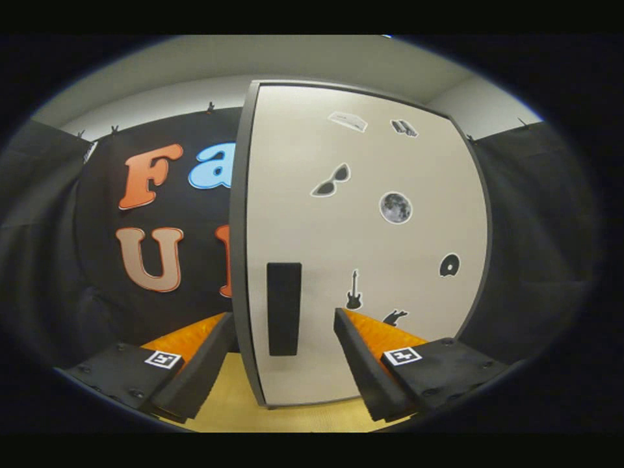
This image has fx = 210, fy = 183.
Looking through the camera, pixel x=199, y=234 is about 711mm away.
Seen from the camera, pixel x=136, y=327 lies at a depth of 636mm.
The camera is separated from pixel x=169, y=255 by 682mm.
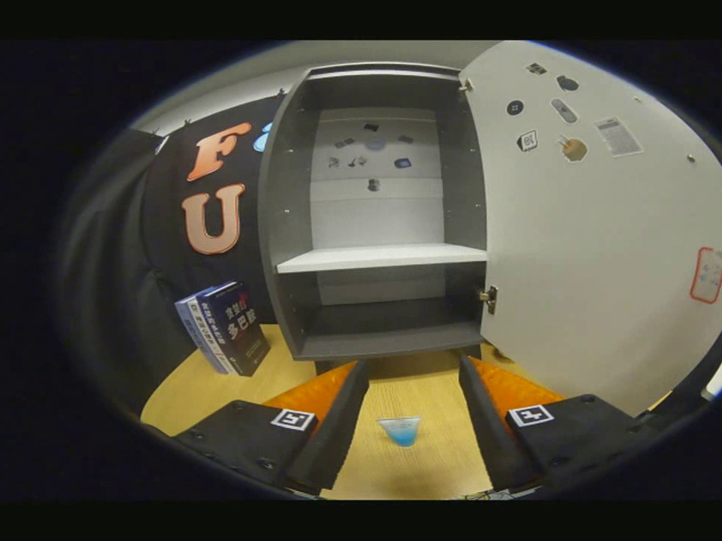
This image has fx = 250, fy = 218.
Looking through the camera, the white shelf at x=381, y=258 is about 453mm away.
Seen from the camera, pixel x=263, y=130 lies at a depth of 807mm.
The camera is separated from pixel x=386, y=231 by 709mm.
